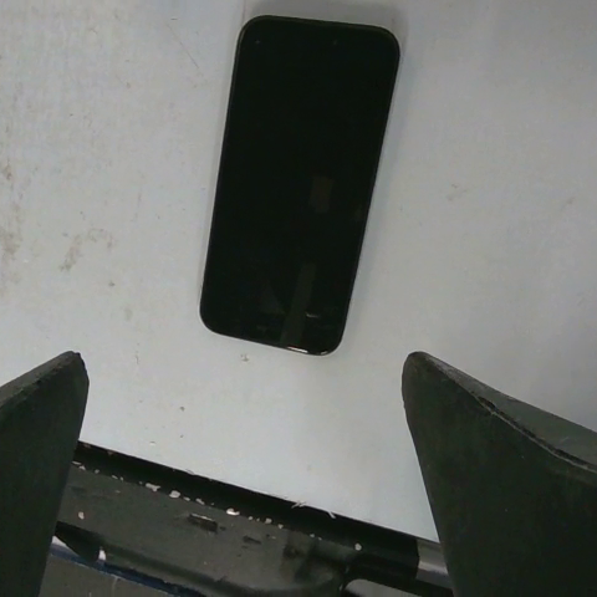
Do I correct left or right to get aligned with the black phone at [315, 69]? Answer: Right.
Along the gripper's pointing direction, would the black phone at [315, 69] lie beyond a 26 cm advance? Reply YES or NO. Answer: NO.
